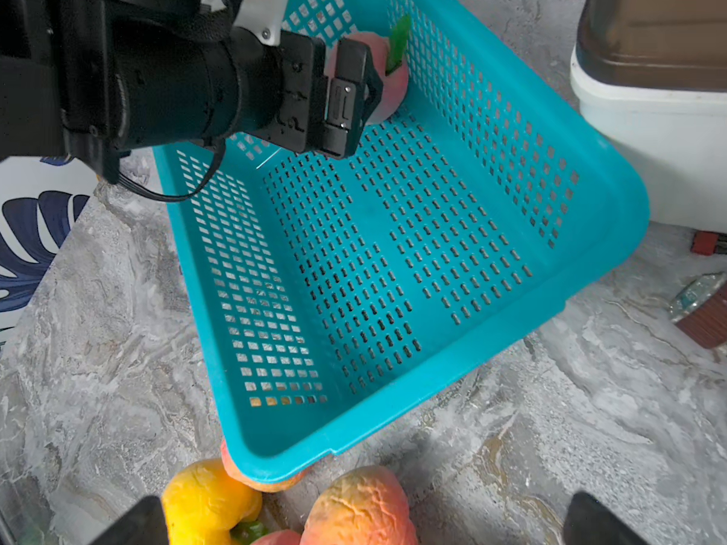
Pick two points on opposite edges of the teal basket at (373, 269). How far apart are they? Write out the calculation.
Real size: about 25.8 cm
Edges: (197, 327), (524, 64)
Apparent size = sqrt((524 - 197)^2 + (327 - 64)^2) = 420 px
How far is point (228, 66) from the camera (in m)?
0.220
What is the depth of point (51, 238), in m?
0.616
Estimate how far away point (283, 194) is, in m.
0.426
